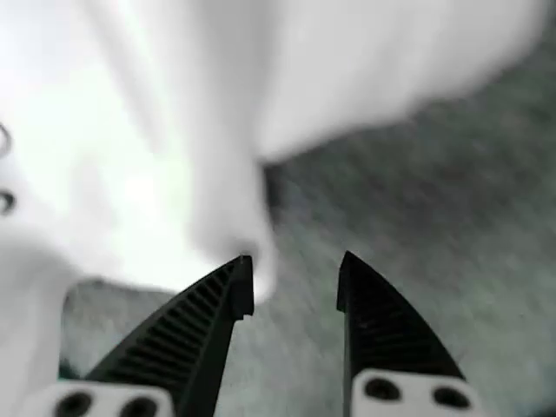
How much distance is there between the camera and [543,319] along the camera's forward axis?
0.18m

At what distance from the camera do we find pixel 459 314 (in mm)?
181

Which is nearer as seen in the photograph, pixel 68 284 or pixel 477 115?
pixel 477 115

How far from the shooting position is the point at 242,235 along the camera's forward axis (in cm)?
15.2

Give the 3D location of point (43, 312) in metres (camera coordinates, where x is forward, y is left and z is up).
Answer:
(0.168, 0.095, -0.046)

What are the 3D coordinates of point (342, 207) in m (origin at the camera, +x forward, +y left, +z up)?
(0.150, -0.029, -0.002)

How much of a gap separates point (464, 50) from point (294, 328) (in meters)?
0.12

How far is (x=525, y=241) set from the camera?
6.39 inches

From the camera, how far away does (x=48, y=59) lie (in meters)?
0.12

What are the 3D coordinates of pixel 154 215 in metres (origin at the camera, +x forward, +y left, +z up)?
(0.145, 0.042, -0.004)

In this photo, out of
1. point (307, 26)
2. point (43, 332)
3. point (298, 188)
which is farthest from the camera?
point (43, 332)

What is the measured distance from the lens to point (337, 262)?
162mm

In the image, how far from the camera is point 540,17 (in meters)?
0.12

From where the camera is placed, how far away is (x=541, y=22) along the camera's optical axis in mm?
122

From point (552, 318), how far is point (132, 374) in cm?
19.3

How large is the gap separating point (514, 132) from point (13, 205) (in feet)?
0.59

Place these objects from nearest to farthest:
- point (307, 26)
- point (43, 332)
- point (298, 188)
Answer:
point (307, 26) → point (298, 188) → point (43, 332)

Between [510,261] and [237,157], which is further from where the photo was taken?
[510,261]

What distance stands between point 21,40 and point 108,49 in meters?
0.03

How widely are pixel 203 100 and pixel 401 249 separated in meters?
0.10

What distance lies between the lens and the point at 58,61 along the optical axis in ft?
0.39

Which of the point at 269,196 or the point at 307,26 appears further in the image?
the point at 269,196

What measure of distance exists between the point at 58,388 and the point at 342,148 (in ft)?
0.35
